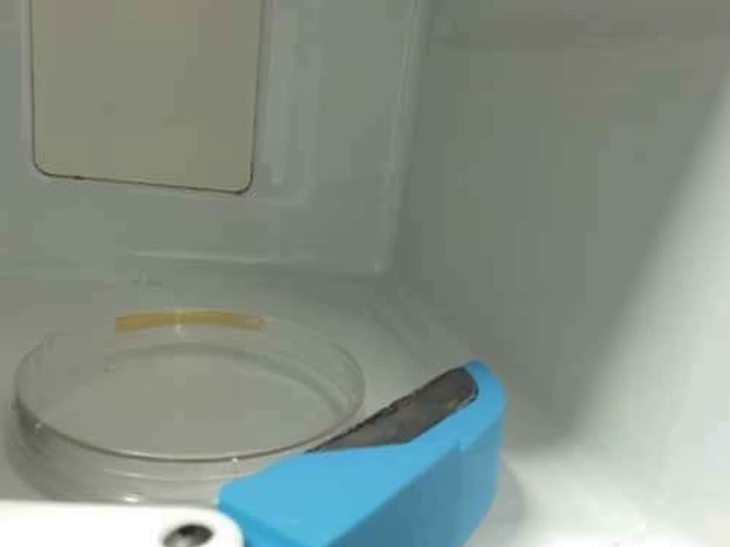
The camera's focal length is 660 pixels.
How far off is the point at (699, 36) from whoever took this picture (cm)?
16.0

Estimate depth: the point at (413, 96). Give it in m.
0.323

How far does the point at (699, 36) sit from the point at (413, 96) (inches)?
6.9

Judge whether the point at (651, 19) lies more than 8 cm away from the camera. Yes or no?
Yes.

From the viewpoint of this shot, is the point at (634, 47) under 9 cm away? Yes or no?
No.

